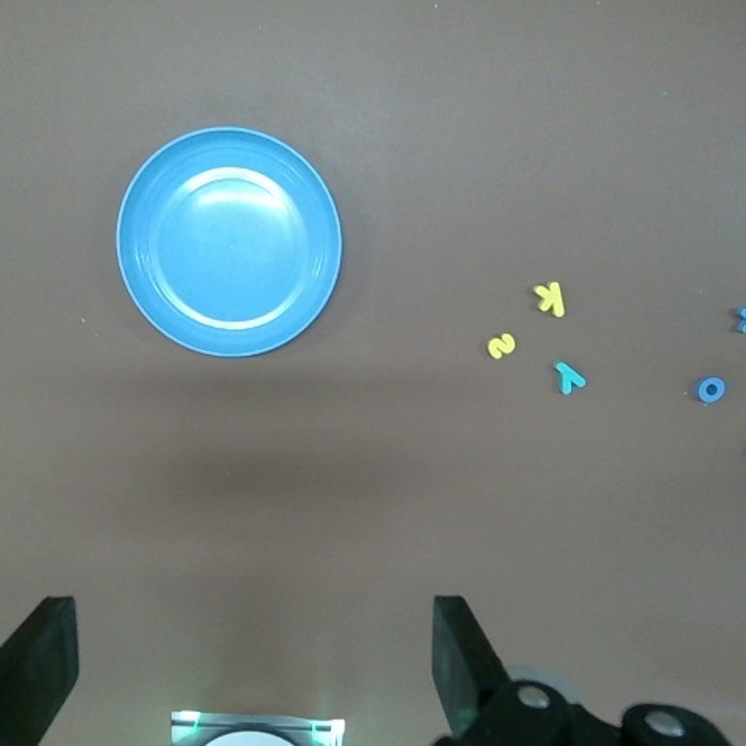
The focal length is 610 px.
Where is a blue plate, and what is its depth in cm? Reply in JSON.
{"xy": [230, 234], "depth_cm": 54.9}
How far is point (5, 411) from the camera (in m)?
0.590
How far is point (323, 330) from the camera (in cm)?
57.2
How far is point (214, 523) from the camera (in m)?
0.616
